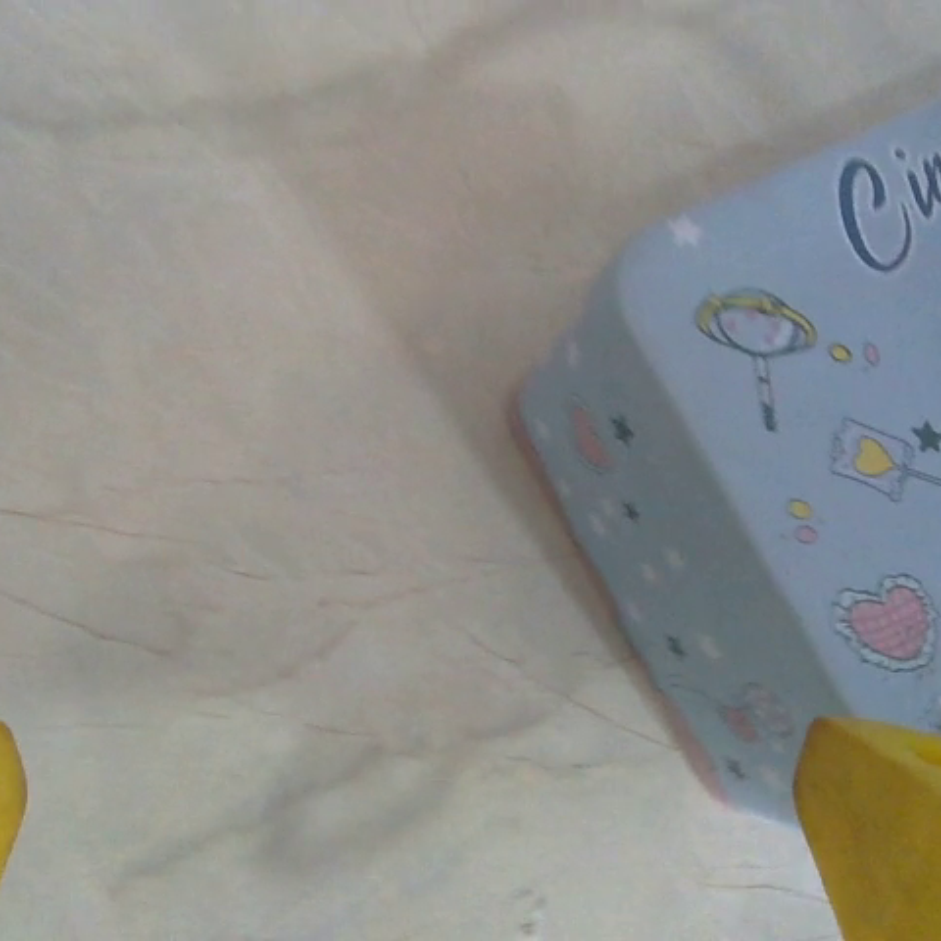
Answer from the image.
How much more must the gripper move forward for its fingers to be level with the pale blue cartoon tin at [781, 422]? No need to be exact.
Approx. 2in.
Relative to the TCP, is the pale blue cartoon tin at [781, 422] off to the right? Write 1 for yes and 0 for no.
1
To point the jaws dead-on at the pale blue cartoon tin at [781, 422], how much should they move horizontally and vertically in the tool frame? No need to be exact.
Right 3in, up 1in.
